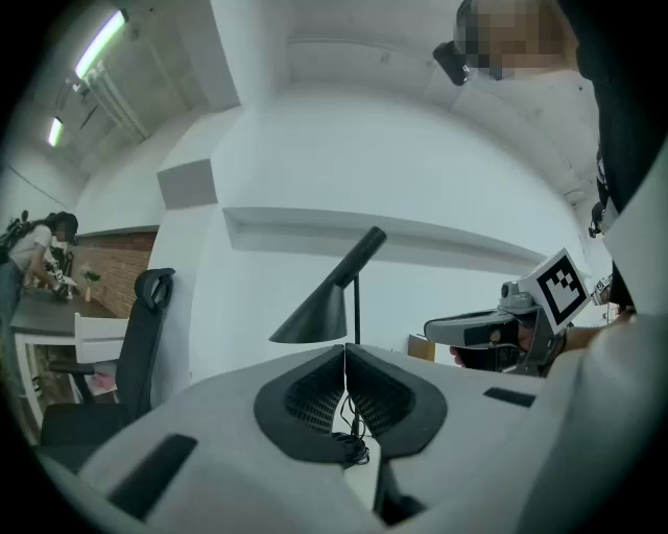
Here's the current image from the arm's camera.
The actual distance between the surface at (447, 215) and the surface at (219, 266) is close to 111.3 centimeters.
Of the surface at (219, 339) and the surface at (445, 247), the shallower in depth is the surface at (219, 339).
The camera depth at the surface at (430, 274) is 74.1 centimeters.
Of the surface at (447, 215) and the surface at (208, 218), the more distant from the viewpoint is the surface at (447, 215).
In this image, the depth of the surface at (309, 144) is roughly 73.0 centimeters.
The surface at (430, 274) and the surface at (445, 247) sit about 20.2 centimeters from each other.
The surface at (219, 266) sits 63.6 centimeters from the camera.
The distance separating the surface at (219, 339) and the surface at (309, 144) is roughly 109.8 centimeters.
